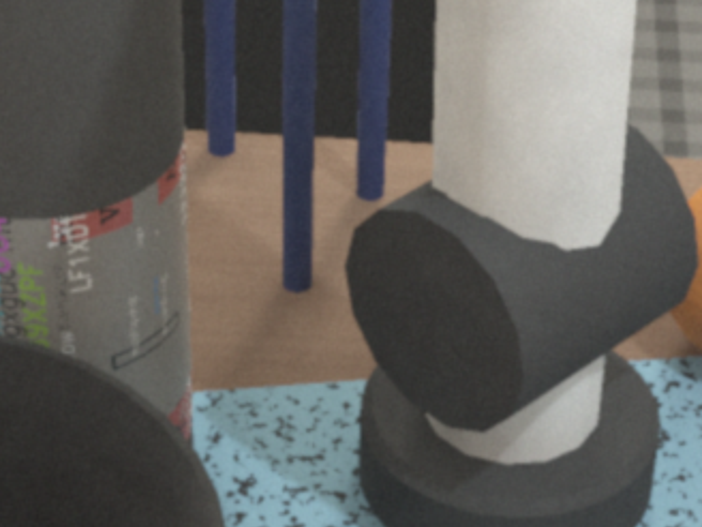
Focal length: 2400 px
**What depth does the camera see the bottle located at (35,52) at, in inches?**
roughly 26.1 inches

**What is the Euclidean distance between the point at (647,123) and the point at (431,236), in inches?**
roughly 69.5 inches

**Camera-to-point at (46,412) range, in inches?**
roughly 28.5 inches

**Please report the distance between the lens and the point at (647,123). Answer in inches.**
roughly 97.5 inches

